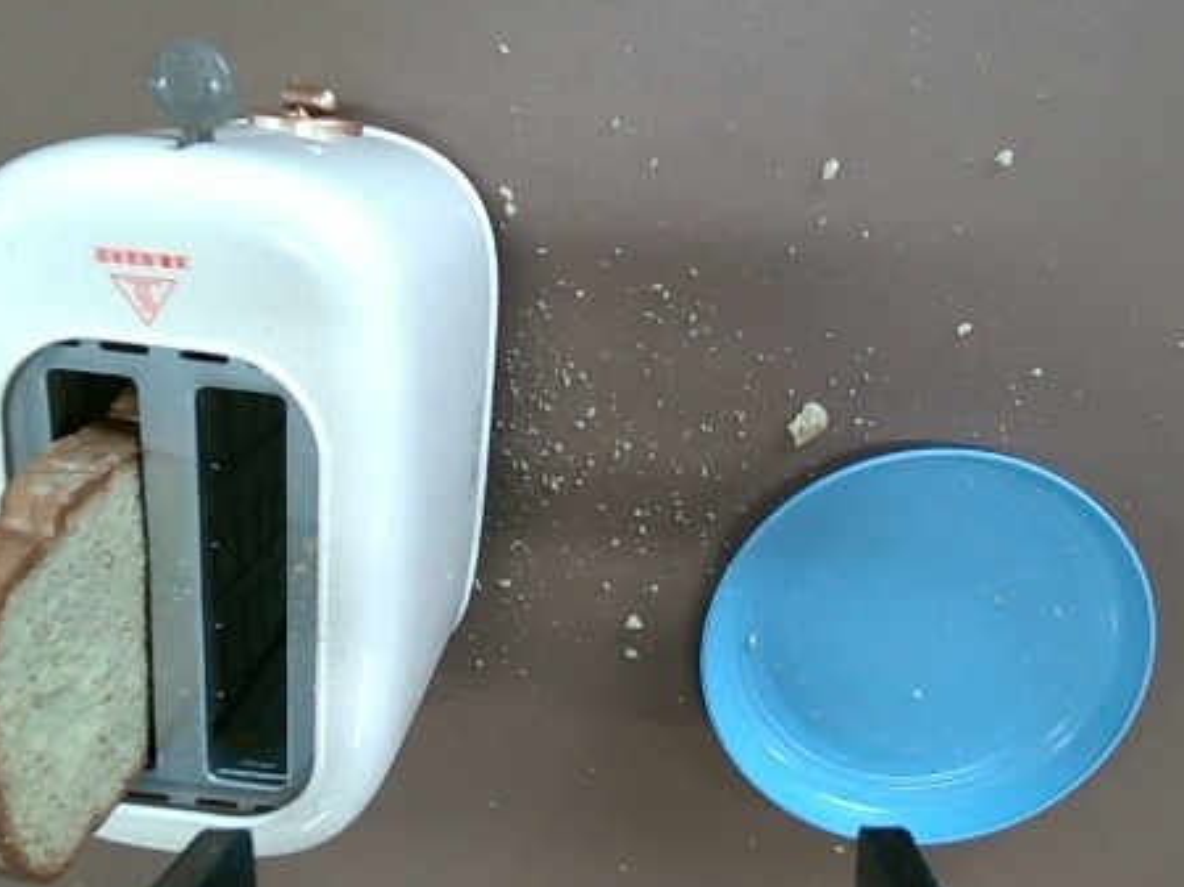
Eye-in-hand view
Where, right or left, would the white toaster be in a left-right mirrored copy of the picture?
right
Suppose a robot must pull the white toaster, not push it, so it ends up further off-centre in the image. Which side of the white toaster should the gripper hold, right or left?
left
